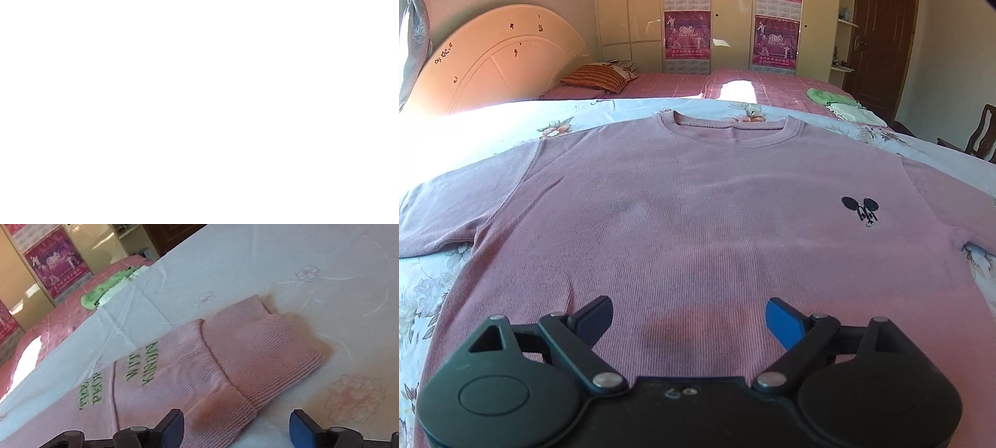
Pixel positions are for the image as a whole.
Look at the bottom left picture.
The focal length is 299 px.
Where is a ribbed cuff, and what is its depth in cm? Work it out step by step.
Position in the image: (261, 348)
Edge pixels: (223, 371), (289, 323)
Apparent size = sqrt((289 - 223)**2 + (371 - 323)**2) = 82 px
True size ~ 6.1 cm
Distance from the camera = focal length * true size / apparent size = 299 * 6.1 / 82 = 22.2 cm
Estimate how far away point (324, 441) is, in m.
0.094
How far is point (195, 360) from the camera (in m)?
0.223
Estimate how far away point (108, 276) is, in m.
1.613
